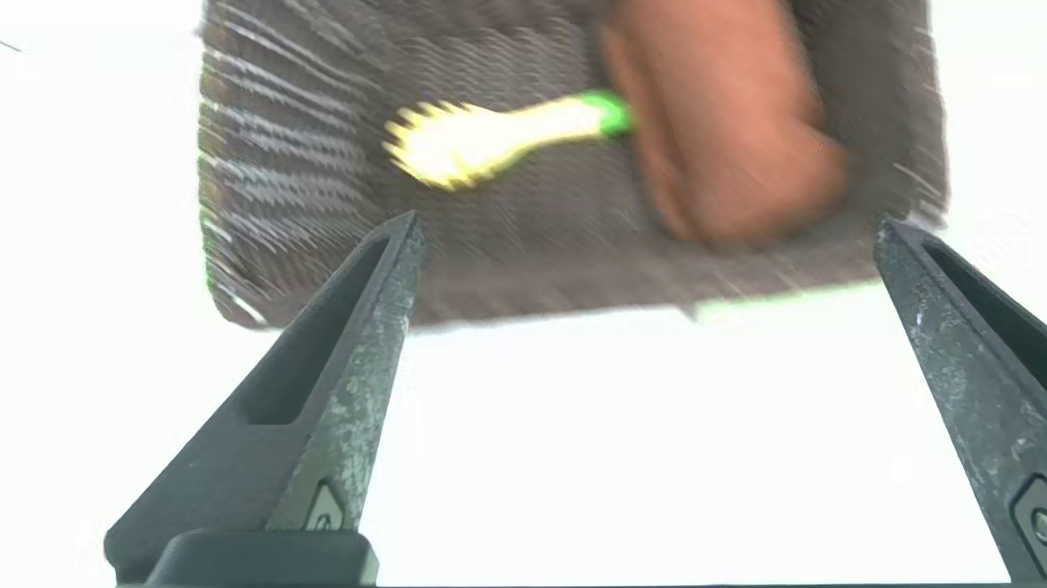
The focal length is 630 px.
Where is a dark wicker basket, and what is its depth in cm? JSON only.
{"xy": [392, 3], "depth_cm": 33.1}
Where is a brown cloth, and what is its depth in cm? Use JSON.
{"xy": [705, 58], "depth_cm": 25.7}
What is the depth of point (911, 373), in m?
0.305
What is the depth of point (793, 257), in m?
0.226
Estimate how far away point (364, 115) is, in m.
0.349
